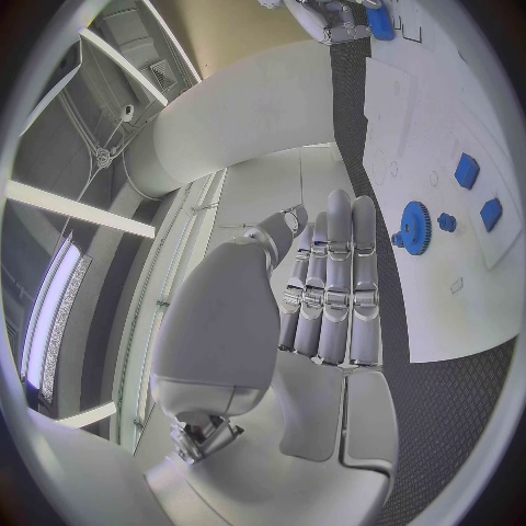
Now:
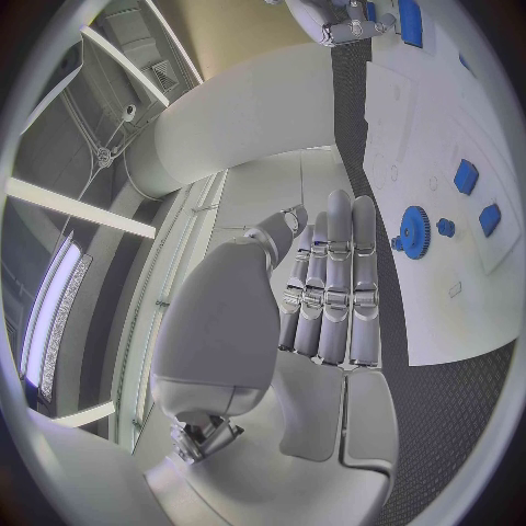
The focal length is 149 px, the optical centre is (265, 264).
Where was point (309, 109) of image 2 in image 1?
[308, 106]
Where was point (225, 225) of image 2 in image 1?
[224, 224]
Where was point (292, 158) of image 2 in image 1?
[291, 155]
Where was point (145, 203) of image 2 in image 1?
[144, 203]
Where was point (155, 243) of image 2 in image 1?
[154, 243]
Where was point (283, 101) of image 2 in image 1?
[282, 98]
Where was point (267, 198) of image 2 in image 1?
[267, 196]
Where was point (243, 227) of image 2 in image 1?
[243, 225]
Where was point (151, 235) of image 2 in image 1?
[151, 234]
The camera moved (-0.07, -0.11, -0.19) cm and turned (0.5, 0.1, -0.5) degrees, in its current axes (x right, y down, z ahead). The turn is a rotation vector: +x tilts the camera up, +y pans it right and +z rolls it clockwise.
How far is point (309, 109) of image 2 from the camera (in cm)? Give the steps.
Same point in image 1: (308, 106)
Lens distortion: too large to triangulate
Depth by eye: about 70.7 cm
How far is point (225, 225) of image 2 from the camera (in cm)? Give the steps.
Same point in image 1: (224, 224)
Lens distortion: too large to triangulate
Depth by eye: about 125.3 cm
